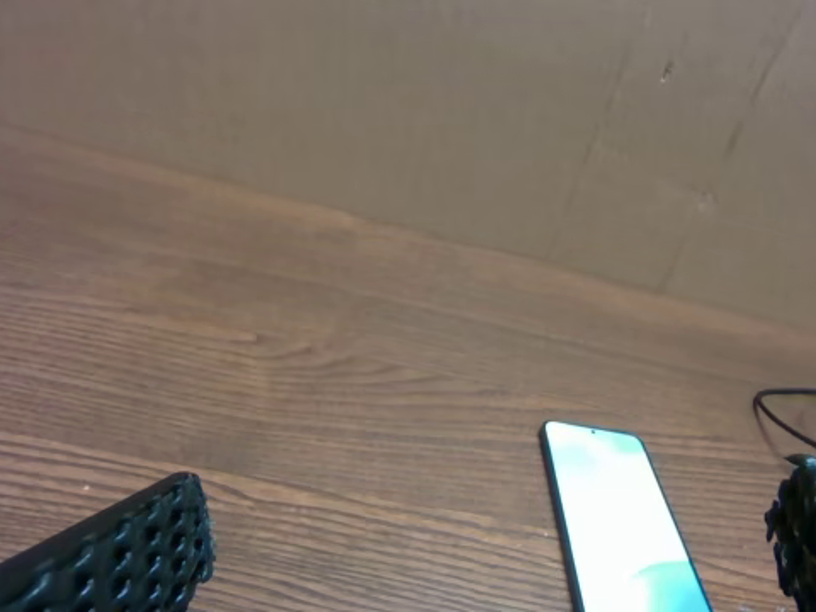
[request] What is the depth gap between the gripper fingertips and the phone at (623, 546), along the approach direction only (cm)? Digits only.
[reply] 14.7
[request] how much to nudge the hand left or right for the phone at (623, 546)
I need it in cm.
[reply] 8.3 right
